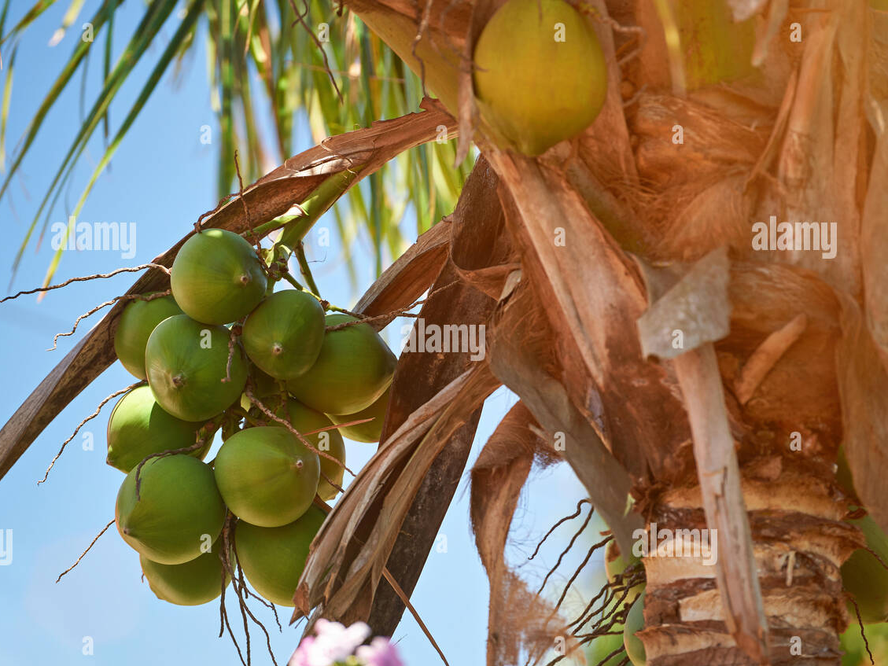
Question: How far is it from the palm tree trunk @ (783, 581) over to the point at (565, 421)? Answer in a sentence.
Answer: The Euclidean distance from the palm tree trunk @ (783, 581) to the point at (565, 421) measures 0.40 metres.

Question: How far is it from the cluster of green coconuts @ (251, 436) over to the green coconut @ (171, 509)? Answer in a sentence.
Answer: The Euclidean distance from the cluster of green coconuts @ (251, 436) to the green coconut @ (171, 509) measures 0.18 metres.

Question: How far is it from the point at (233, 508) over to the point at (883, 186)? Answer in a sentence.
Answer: The Euclidean distance from the point at (233, 508) to the point at (883, 186) measures 1.16 metres.

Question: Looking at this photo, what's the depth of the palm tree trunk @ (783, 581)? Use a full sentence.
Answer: The distance from the camera to the palm tree trunk @ (783, 581) comes out to 2.11 metres.

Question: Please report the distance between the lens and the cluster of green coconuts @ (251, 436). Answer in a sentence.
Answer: The scene depth at the cluster of green coconuts @ (251, 436) is 2.56 metres.

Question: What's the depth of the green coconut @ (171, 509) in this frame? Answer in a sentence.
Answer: From the viewpoint of this photo, the green coconut @ (171, 509) is 2.50 metres away.

